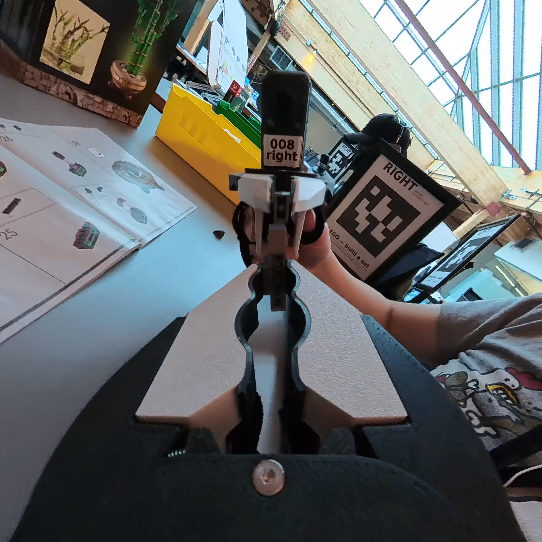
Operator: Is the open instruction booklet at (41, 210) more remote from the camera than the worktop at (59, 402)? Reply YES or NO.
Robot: YES
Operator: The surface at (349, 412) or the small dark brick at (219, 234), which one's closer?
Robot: The surface at (349, 412)
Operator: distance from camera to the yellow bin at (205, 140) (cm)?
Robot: 56.4 centimetres
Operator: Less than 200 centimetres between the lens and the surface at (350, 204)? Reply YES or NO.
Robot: YES
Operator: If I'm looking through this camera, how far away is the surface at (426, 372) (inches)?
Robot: 2.8 inches
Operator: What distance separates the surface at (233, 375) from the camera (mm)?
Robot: 73 millimetres
